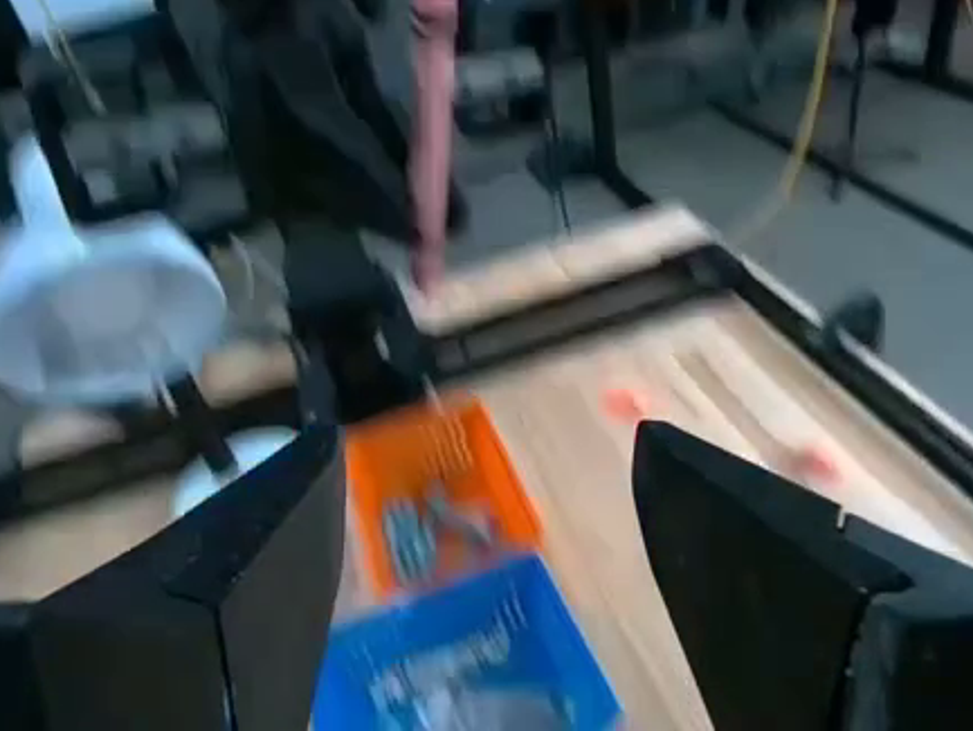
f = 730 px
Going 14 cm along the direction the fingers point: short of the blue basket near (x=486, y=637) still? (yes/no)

Yes

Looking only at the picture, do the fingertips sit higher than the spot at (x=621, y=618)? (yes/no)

Yes

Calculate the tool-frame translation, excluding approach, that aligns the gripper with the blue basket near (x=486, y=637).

2.3 cm right and 28.5 cm down

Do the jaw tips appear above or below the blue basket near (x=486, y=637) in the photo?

Above

